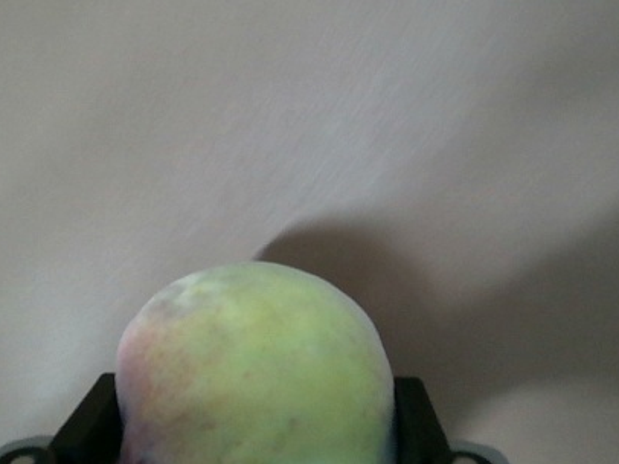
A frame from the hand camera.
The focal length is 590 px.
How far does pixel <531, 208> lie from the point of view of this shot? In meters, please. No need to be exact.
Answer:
0.16 meters
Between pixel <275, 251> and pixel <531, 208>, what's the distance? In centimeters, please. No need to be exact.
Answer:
8 centimeters
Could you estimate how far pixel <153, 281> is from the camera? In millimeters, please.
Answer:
213 millimeters
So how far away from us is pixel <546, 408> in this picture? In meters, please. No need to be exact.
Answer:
0.17 meters
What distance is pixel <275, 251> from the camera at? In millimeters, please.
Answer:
192 millimeters
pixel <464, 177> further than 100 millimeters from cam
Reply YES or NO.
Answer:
YES
